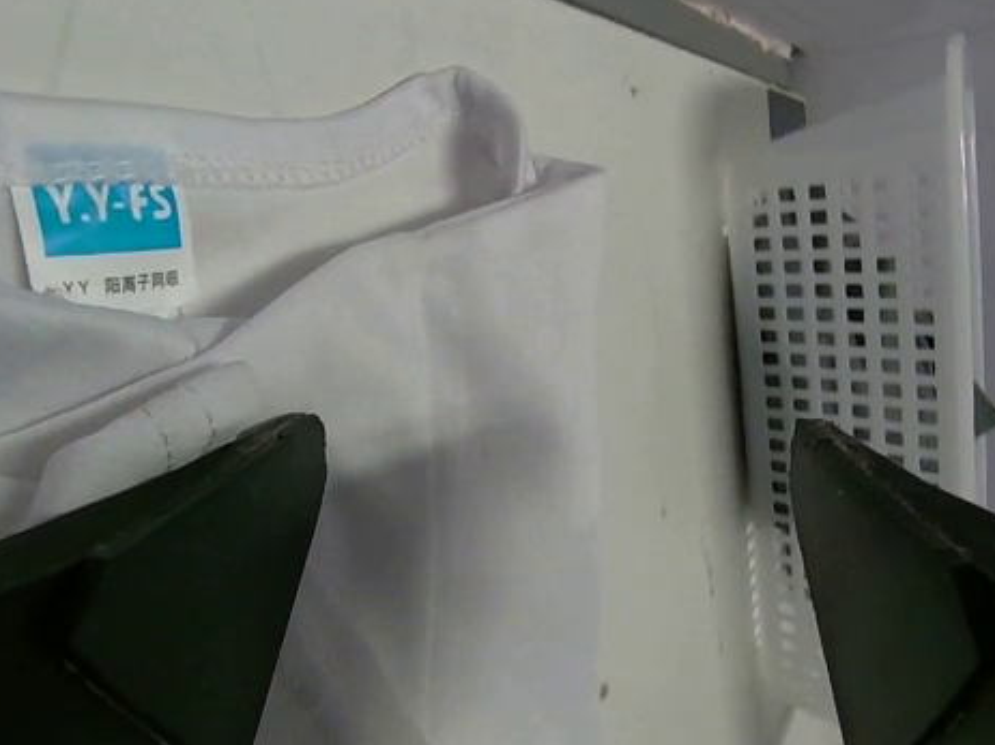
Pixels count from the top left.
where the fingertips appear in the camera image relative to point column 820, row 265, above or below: below
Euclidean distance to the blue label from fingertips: 79 mm
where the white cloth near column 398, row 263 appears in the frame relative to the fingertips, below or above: above
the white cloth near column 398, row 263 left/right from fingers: 29 mm left
